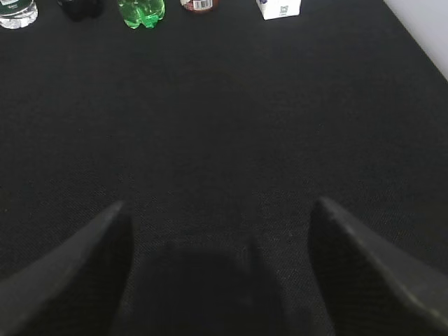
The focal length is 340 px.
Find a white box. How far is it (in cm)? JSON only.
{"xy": [283, 10], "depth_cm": 43.7}
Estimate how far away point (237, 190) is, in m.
0.29
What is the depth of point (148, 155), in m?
0.32
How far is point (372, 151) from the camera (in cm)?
31.2
